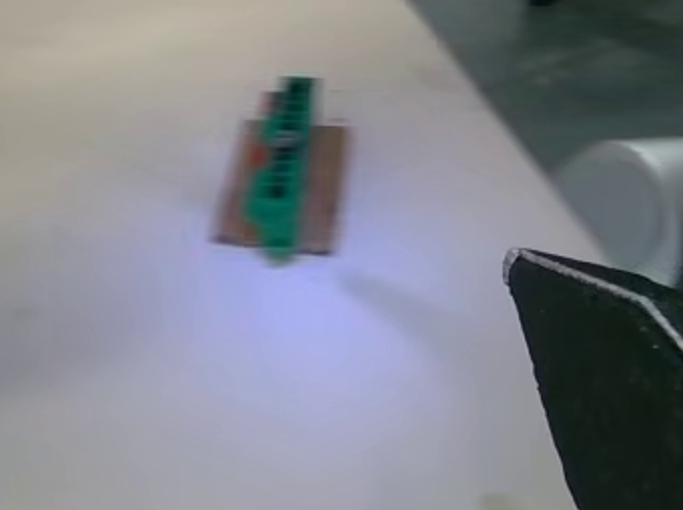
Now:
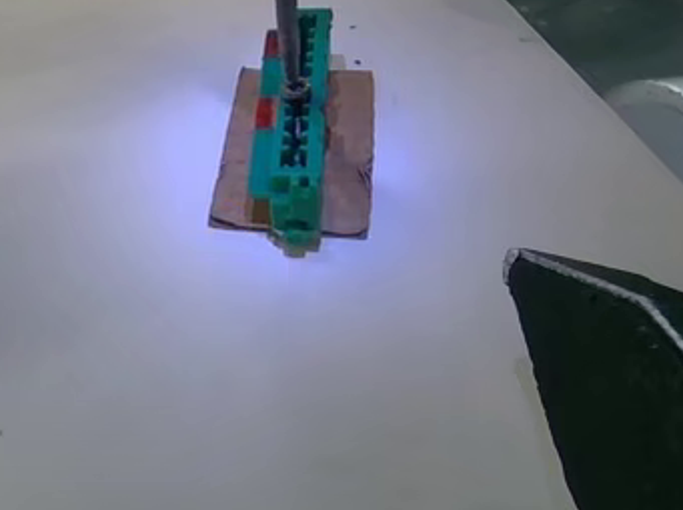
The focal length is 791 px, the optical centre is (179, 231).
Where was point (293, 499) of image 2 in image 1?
[256, 444]
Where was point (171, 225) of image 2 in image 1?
[179, 241]
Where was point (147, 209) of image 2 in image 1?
[161, 228]
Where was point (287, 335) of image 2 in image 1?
[263, 328]
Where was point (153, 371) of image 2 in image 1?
[158, 349]
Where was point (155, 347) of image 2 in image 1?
[161, 332]
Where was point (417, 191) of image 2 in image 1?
[374, 223]
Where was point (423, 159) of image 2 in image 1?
[382, 199]
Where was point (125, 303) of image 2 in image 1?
[140, 298]
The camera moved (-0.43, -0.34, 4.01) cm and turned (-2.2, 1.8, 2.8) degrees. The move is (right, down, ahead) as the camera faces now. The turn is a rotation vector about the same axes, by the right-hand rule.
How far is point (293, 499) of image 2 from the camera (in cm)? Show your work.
In image 1: (256, 444)
Lens distortion: small
Corrected for the turn = (256, 444) rotated by (2.2, -1.8, -2.8) degrees = (240, 408)
Disparity in y = 408 − 499 = -91 px
Pixels from centre = 408 − 231 = 177 px
Depth = (focal length × move down − pixels from centre × move ahead) ÷ disparity = (791 × (-0.34) − 177 × 4.01) ÷ (-91) = (-268.94 − 709.77) ÷ (-91) = -978.71 ÷ (-91) = 10.8 cm
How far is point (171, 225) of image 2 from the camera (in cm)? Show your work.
In image 1: (179, 241)
Lens distortion: small
Corrected for the turn = (179, 241) rotated by (2.2, -1.8, -2.8) degrees = (154, 211)
Disparity in x = 154 − 171 = -17 px
Pixels from centre = 154 − 179 = -25 px
Depth = (focal length × move right − pixels from centre × move ahead) ÷ disparity = (791 × (-0.43) − (-25) × 4.01) ÷ (-17) = (-340.13 − (-100.25)) ÷ (-17) = -239.88 ÷ (-17) = 14.1 cm
